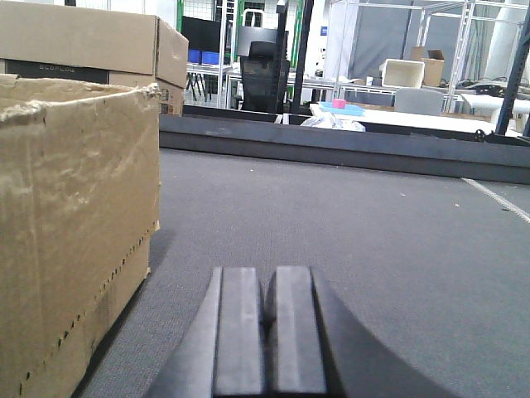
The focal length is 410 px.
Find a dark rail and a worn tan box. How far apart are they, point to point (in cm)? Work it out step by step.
Dark rail: pixel (348, 145), depth ≈ 95.0 cm
Worn tan box: pixel (75, 225), depth ≈ 24.4 cm
Gap across the image ≈ 32.7 cm
Depth gap = 95.0 − 24.4 = 70.6 cm
Total distance = √(gap across the image² + depth gap²) = √(32.7² + 70.6²) = 77.8 cm
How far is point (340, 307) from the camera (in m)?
0.10
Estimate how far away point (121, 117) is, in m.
0.32
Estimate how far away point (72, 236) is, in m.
0.24
